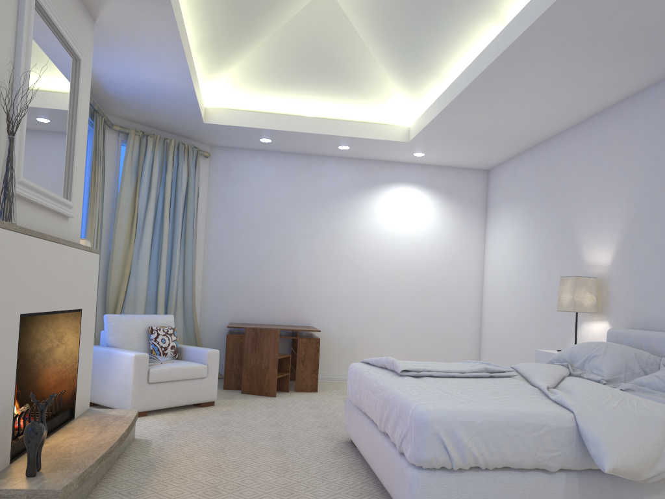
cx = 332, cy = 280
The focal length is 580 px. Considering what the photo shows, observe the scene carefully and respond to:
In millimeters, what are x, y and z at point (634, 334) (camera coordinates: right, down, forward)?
(1965, 350, 3738)

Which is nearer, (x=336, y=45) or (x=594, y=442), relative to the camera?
(x=594, y=442)

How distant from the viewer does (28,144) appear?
101 inches

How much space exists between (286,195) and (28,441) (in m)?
4.49

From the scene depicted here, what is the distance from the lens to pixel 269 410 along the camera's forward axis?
456cm

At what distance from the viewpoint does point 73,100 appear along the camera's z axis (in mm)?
3136

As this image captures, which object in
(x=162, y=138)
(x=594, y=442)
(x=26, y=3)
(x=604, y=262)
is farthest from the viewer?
(x=162, y=138)

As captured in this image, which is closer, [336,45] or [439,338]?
[336,45]

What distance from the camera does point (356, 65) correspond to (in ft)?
17.1

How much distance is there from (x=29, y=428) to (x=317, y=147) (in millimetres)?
4464

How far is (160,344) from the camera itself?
15.0 ft

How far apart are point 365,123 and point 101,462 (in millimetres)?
4112

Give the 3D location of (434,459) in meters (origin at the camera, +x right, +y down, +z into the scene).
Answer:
(0.39, 0.68, 2.18)

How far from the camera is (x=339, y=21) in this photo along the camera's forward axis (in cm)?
485

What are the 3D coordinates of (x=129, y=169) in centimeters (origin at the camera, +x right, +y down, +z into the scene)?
(-191, -104, 540)

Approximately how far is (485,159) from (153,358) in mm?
4015

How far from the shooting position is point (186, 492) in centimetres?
260

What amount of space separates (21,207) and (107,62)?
78.2 inches

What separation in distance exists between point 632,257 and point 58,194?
12.2ft

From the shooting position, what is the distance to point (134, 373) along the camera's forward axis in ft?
13.2

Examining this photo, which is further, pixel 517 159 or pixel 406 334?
pixel 406 334

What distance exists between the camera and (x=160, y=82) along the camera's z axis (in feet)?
14.5

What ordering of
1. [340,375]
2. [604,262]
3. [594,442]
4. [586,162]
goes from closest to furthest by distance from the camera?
[594,442]
[604,262]
[586,162]
[340,375]
